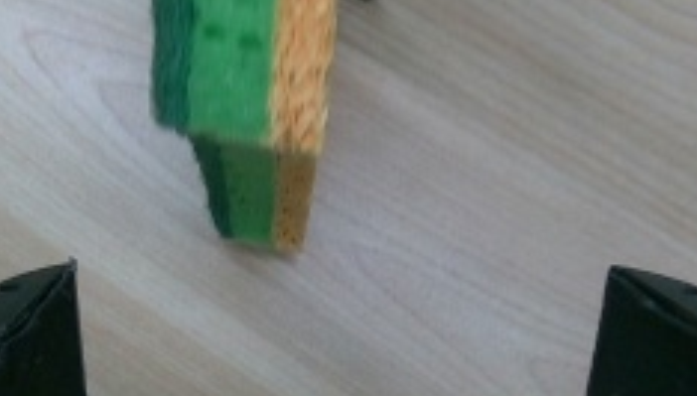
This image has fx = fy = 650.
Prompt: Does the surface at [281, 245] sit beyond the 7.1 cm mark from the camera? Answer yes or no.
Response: Yes

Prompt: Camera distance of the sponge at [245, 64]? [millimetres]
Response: 95 mm

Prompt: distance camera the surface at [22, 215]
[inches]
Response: 7.1 in

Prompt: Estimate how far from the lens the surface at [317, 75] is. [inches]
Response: 3.8 in

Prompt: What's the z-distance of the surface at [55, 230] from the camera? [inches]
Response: 7.1 in

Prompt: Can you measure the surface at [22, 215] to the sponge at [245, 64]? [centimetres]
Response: 12.0 cm

